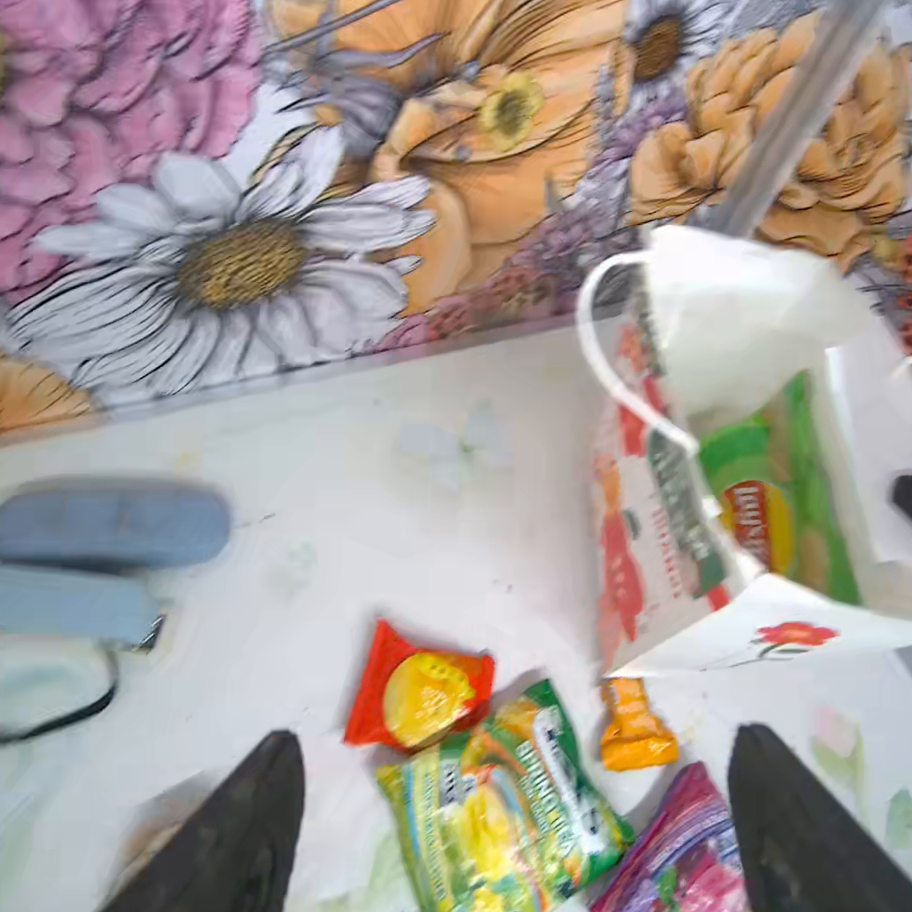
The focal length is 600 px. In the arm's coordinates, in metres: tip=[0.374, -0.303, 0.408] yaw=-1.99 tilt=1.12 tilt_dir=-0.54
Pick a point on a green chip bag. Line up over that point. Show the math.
Green chip bag: at (510, 827)
Spot straight below the gripper: (370, 873)
Error right in the image ≈ 0.089 m
Error up in the image ≈ 0.023 m
Image right, in the arm's axes = (cos(yaw), sin(yaw)) = (cos(-1.99), sin(-1.99)) = (-0.407, -0.913)
Image up, in the arm's axes = (-sin(yaw), cos(yaw)) = (0.913, -0.407)
Move = error right * image right + error up * image up = 0.089 * (-0.407, -0.913) + 0.023 * (0.913, -0.407) = (-0.015, -0.091) m
New position = tip + move = (0.374, -0.303) + (-0.015, -0.091) = (0.359, -0.394) m
Distance to move = sqrt((-0.015)^2 + (-0.091)^2) = 0.092 m
Lined up before the move (within 0.02 m)? 0.092 >= 0.02, so no
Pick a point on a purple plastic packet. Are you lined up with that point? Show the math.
Purple plastic packet: at (676, 908)
Spot straight below the gripper: (370, 873)
Error right in the image ≈ 0.209 m
Error up in the image ≈ -0.020 m
Image right, in the arm's axes = (cos(yaw), sin(yaw)) = (cos(-1.99), sin(-1.99)) = (-0.407, -0.913)
Image up, in the arm's axes = (-sin(yaw), cos(yaw)) = (0.913, -0.407)
Move = error right * image right + error up * image up = 0.209 * (-0.407, -0.913) + (-0.020) * (0.913, -0.407) = (-0.103, -0.183) m
New position = tip + move = (0.374, -0.303) + (-0.103, -0.183) = (0.271, -0.486) m
Distance to move = sqrt((-0.103)^2 + (-0.183)^2) = 0.210 m
Lined up (within 0.02 m)? 0.210 >= 0.02, so no
